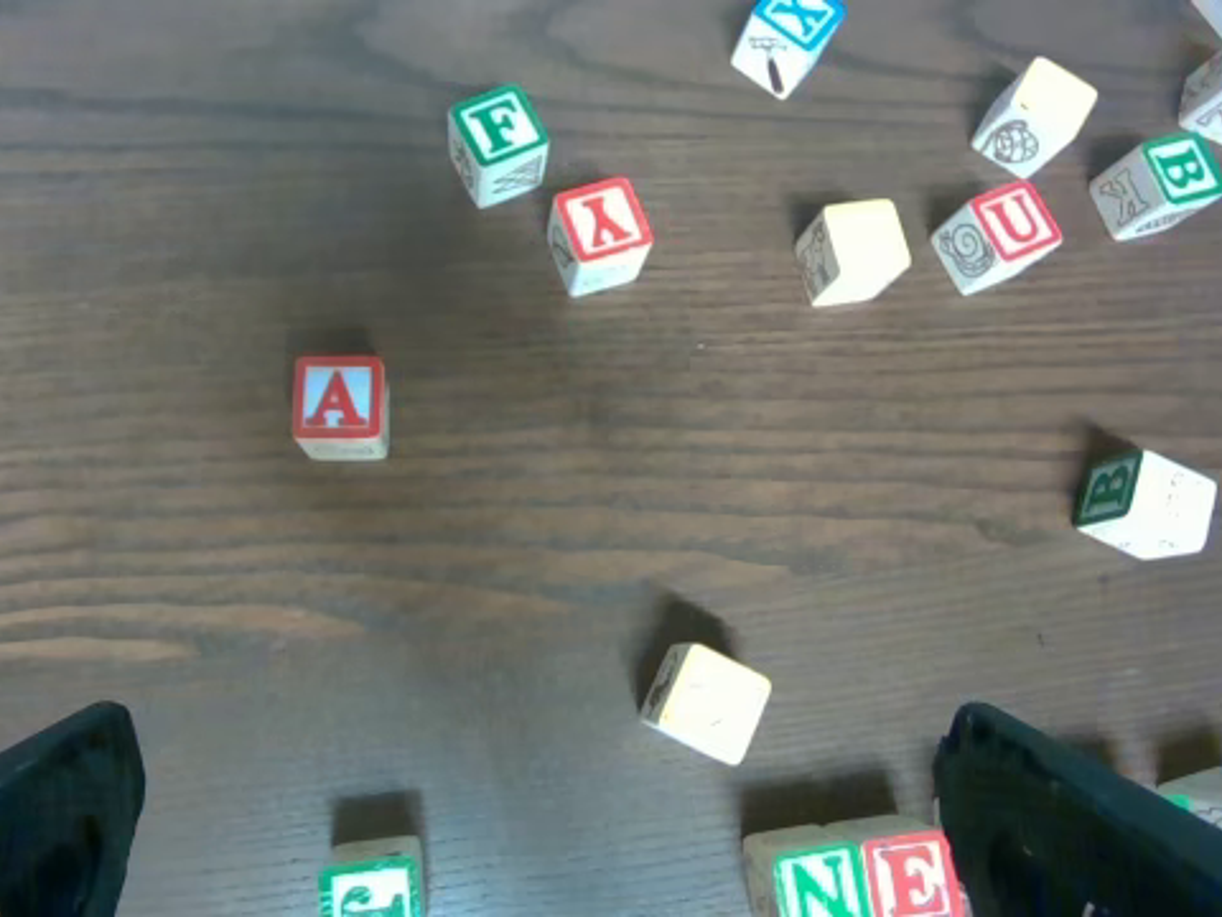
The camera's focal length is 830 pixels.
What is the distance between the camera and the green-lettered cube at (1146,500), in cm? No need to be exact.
It's roughly 30 cm from the lens.
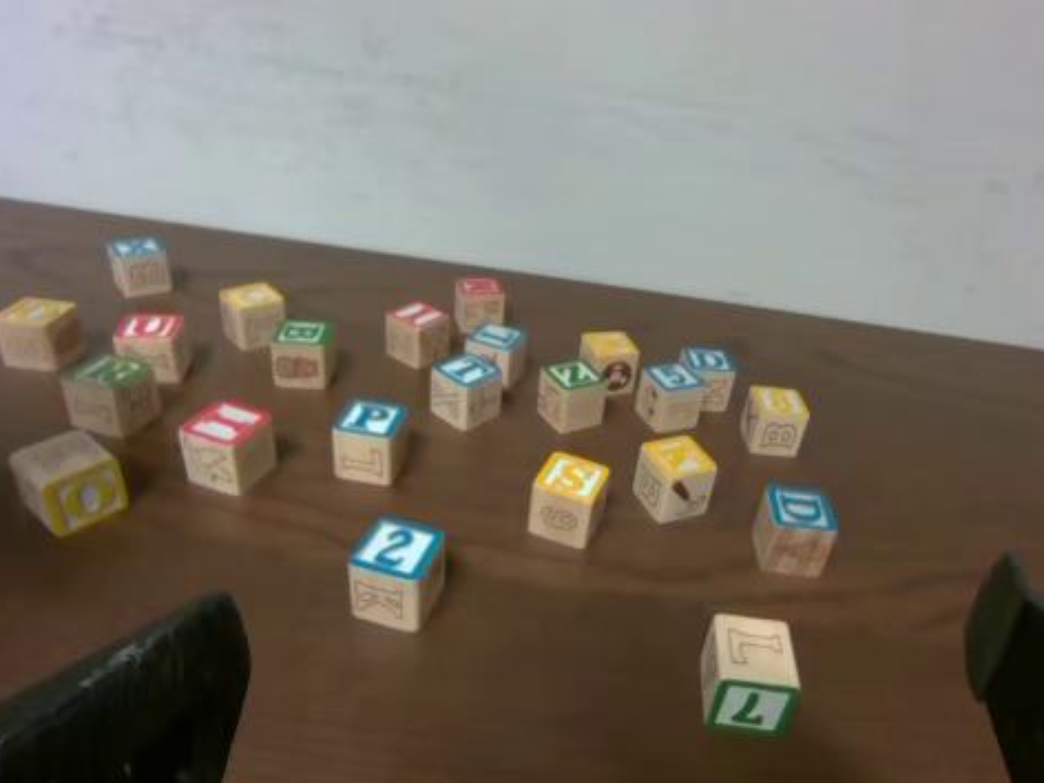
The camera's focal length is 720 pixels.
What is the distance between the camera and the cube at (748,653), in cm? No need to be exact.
It's roughly 27 cm from the lens.
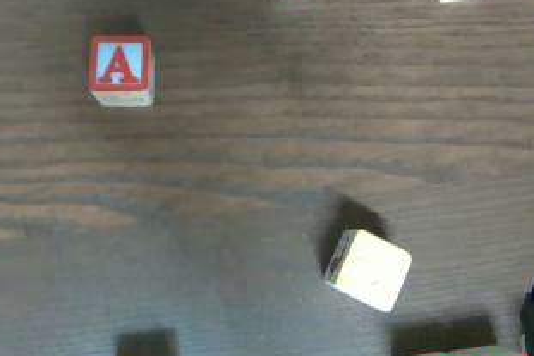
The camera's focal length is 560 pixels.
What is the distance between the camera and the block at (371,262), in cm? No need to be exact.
It's roughly 27 cm from the lens.
